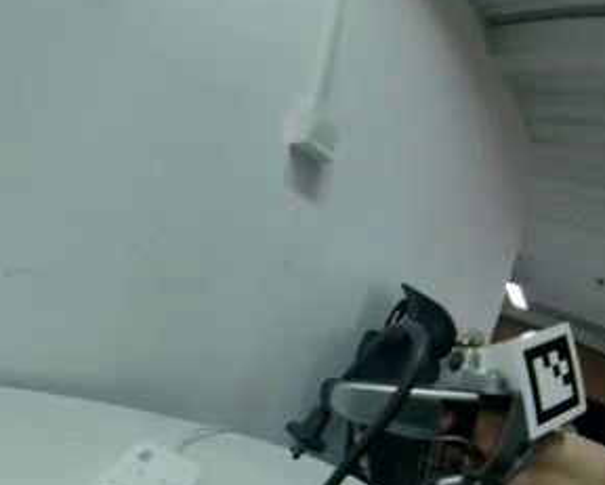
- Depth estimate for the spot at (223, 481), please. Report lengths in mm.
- 333 mm
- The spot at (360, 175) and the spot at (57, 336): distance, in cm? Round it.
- 77 cm
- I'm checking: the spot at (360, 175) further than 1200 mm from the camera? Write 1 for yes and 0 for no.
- 0
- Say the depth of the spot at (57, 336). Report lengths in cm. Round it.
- 37 cm
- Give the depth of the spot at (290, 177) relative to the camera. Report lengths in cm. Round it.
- 70 cm
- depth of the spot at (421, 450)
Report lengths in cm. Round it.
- 22 cm
